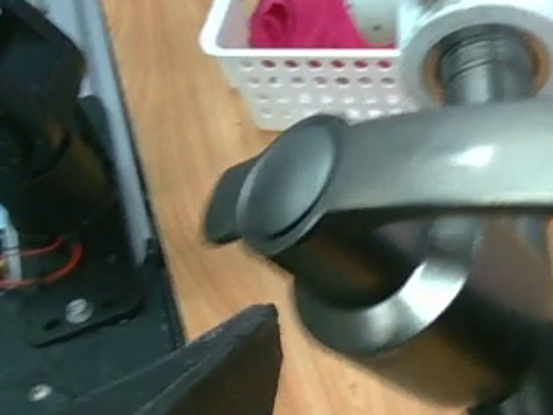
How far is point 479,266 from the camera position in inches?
3.73

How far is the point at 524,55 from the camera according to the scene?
0.159 meters

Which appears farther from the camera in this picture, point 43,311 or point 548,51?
point 43,311

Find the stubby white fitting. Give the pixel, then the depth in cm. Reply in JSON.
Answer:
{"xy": [496, 12], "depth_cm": 15.4}

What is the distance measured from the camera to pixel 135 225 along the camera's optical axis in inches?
21.99

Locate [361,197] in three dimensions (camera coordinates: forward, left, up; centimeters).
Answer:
(8.2, -0.9, 0.1)

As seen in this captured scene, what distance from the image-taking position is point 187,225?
55.1 centimetres

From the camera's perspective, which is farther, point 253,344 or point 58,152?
point 58,152

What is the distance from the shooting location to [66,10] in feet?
2.386

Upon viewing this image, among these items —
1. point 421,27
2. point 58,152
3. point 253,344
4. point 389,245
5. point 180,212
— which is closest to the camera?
point 389,245

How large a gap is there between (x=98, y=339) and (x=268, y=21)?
23.1 cm

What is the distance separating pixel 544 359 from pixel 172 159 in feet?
1.628

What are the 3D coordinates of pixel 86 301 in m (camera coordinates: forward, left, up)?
(0.524, 0.109, -0.057)

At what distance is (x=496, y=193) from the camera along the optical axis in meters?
0.073

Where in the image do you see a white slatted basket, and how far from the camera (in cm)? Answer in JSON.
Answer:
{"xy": [342, 86], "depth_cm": 52.1}

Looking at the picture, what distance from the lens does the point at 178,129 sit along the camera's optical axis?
60.8cm

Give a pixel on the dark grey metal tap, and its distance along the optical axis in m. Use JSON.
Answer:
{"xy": [436, 301], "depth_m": 0.093}

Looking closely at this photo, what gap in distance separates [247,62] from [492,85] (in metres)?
0.375

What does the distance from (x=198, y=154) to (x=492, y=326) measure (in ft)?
1.630

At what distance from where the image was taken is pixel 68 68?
493mm
